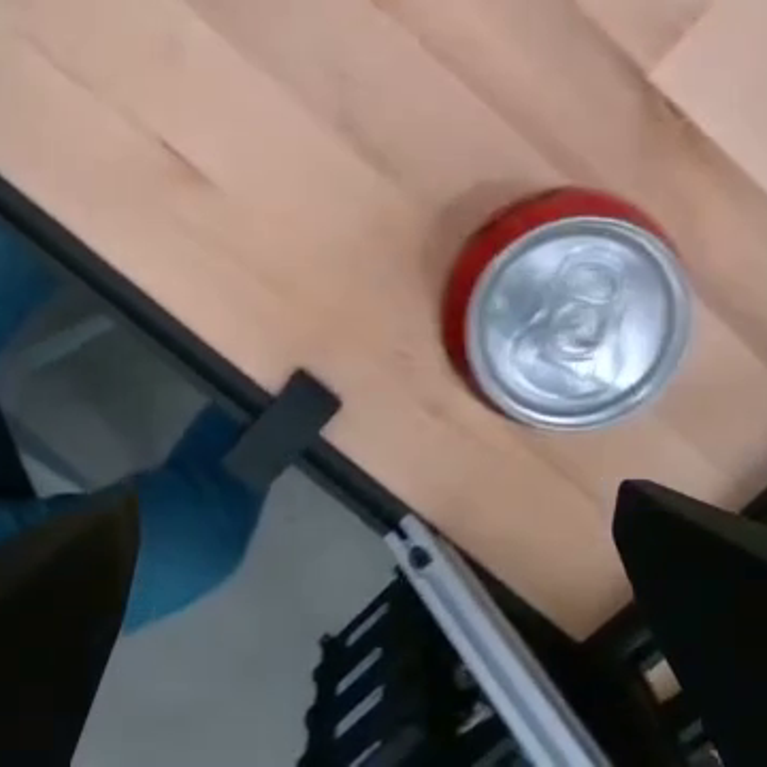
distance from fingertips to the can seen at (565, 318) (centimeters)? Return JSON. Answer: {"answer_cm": 7.4}
